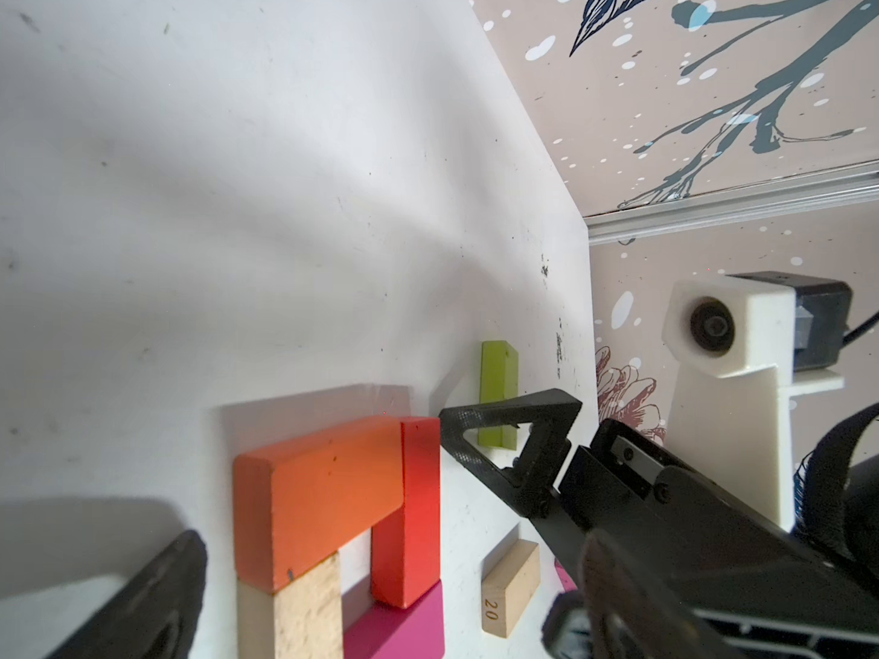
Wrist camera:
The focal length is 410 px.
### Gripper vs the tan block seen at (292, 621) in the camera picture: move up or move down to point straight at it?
down

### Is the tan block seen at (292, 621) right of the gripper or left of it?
left

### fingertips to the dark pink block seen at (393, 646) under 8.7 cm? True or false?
True.

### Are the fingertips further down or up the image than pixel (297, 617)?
Up.

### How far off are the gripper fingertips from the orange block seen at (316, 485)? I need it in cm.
2.6

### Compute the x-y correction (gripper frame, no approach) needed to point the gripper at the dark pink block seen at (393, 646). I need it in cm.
right: 0.2; down: 6.6

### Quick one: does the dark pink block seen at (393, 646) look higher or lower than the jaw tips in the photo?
Lower.

